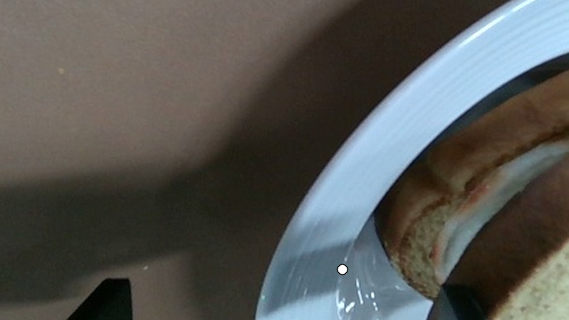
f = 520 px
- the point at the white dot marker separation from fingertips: 2.3 cm.
